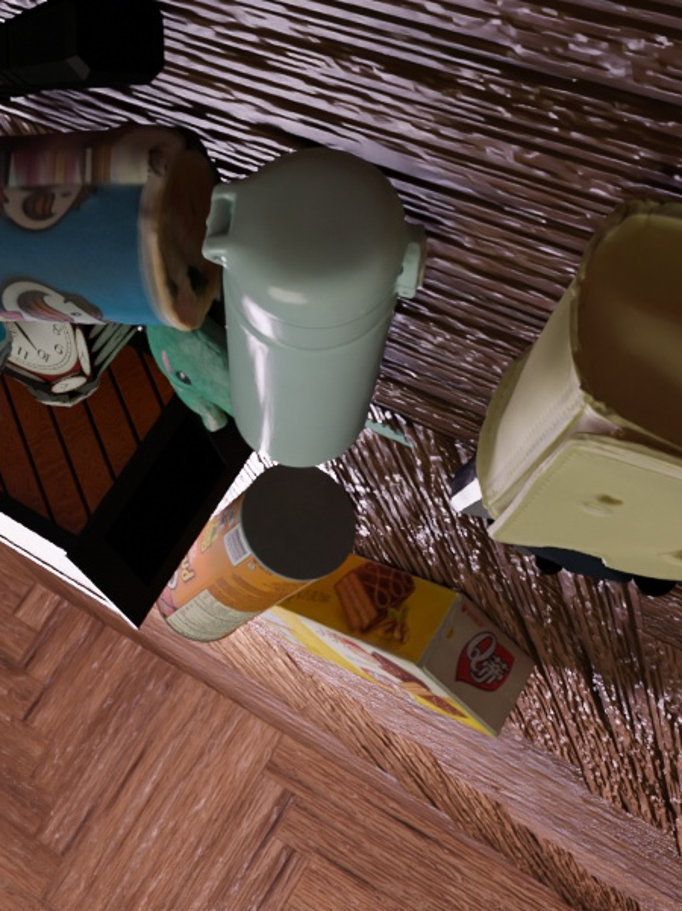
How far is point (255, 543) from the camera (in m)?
0.903
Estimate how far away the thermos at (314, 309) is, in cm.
55.8
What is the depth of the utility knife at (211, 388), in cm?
73.8
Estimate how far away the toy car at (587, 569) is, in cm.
62.8
